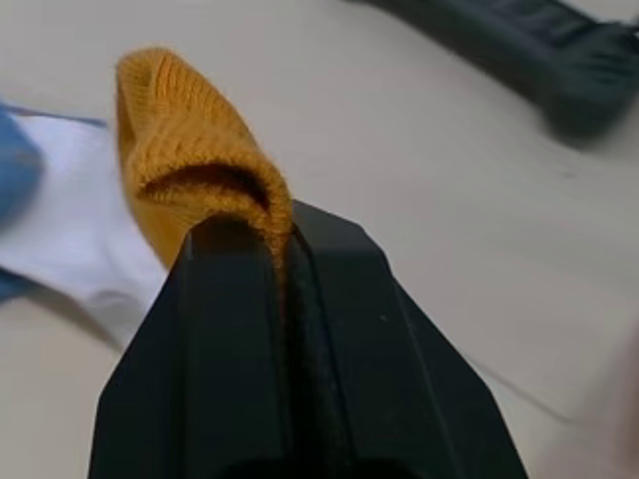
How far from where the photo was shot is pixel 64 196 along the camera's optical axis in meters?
0.33

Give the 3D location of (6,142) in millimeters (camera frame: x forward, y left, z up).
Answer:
(318, 136, 41)

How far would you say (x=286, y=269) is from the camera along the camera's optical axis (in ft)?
0.27

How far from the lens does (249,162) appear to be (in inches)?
3.44

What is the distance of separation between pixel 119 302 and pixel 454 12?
27.7 centimetres

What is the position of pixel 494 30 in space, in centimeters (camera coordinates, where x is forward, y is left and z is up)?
(46.1, -10.1, 12.3)

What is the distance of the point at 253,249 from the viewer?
0.08 metres

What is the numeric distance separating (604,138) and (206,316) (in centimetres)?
44.3

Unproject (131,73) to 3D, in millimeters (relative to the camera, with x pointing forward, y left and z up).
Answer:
(117, 30, 26)

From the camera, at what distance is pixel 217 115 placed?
0.340ft

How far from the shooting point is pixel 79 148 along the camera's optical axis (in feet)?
1.13

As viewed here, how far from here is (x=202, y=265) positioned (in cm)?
7.6

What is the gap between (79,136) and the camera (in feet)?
1.14

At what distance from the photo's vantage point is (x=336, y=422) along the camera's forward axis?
0.210 ft
